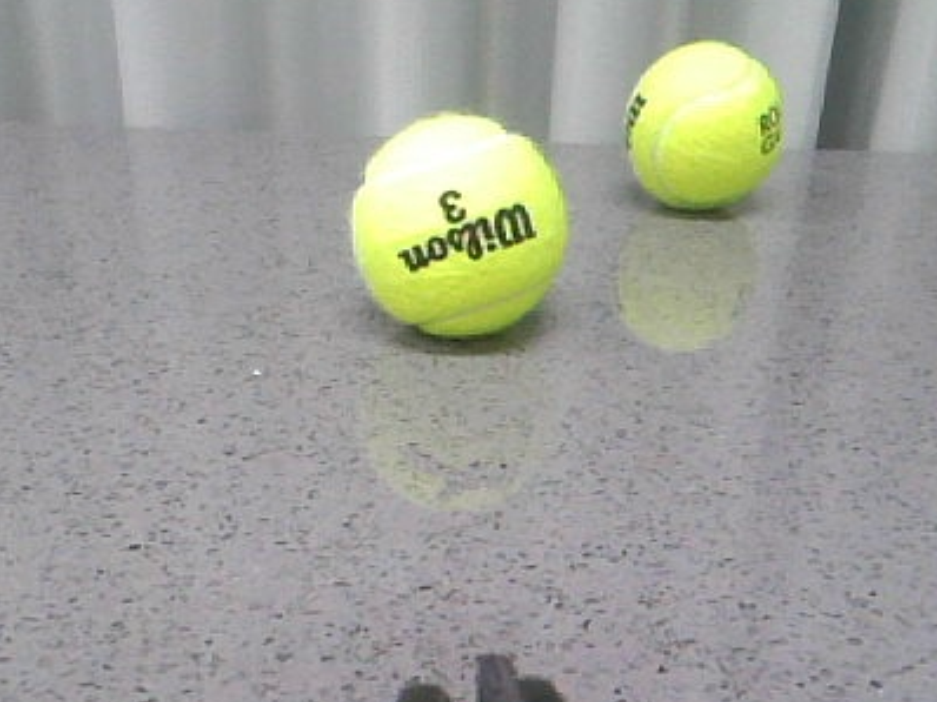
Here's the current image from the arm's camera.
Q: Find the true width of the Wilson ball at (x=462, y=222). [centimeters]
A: 6.5 cm.
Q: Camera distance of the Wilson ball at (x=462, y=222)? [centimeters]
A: 32.8 cm.
